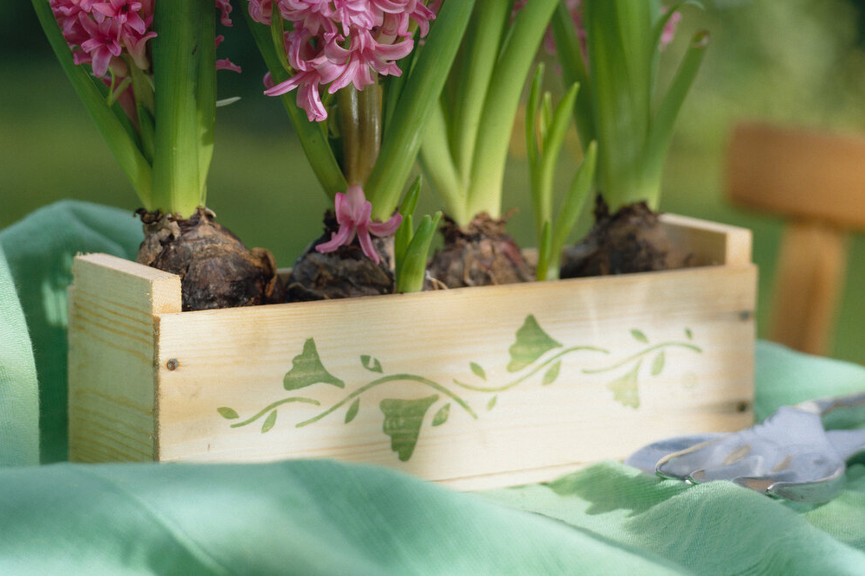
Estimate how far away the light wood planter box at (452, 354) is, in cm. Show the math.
Opposite edges: (67, 385), (755, 341)
Real span: about 29.8 cm
Apparent span = sqrt((755 - 67)^2 + (385 - 341)^2) = 689 px
Focal length: about 2900 px
Depth = focal length * real span / apparent span = 2900 * 29.8 / 689 = 125.4 cm
